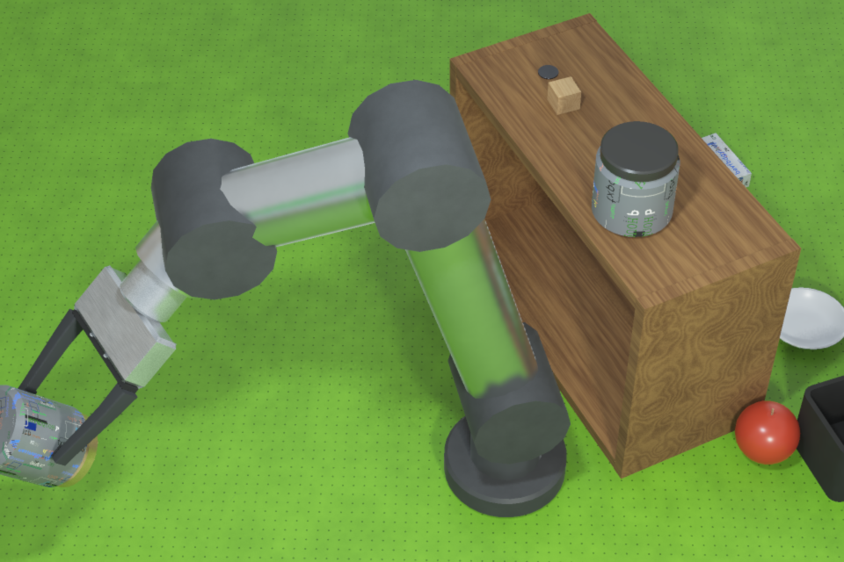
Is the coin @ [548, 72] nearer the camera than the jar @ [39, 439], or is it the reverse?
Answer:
jar
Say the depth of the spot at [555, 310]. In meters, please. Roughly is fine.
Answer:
2.0
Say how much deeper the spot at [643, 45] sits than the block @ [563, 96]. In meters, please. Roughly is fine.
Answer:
0.6
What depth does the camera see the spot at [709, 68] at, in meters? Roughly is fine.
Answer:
2.3
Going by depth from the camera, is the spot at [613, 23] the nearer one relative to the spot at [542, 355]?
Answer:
no
